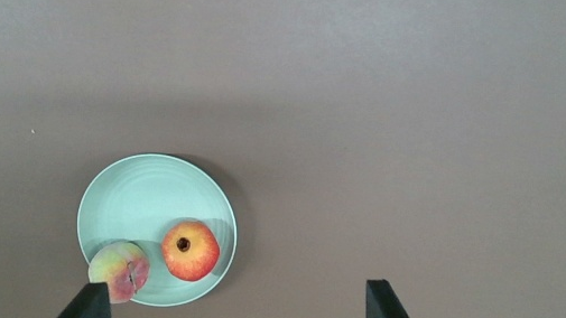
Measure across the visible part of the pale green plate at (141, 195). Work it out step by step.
Actual span ≈ 22.3 cm
Edges: (98, 176), (220, 279)
Span in pixels = √((220 - 98)² + (279 - 176)²) = 160 px
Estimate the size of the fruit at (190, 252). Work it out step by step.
Actual span ≈ 7.6 cm
Edges: (177, 224), (203, 277)
Span in pixels = √((203 - 177)² + (277 - 224)²) = 59 px
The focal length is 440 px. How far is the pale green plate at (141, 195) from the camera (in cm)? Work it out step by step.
Depth = focal length · actual span / span in pixels = 440 · 22.3 / 160 = 61.3 cm
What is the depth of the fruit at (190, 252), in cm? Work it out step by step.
Depth = focal length · actual span / span in pixels = 440 · 7.6 / 59 = 56.7 cm
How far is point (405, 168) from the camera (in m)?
0.592
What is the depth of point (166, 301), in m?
0.618
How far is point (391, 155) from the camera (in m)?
0.590
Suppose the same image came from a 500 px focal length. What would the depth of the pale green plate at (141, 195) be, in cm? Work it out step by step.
Depth = focal length · actual span / span in pixels = 500 · 22.3 / 160 = 69.7 cm
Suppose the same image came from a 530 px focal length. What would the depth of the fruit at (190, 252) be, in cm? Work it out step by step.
Depth = focal length · actual span / span in pixels = 530 · 7.6 / 59 = 68.3 cm
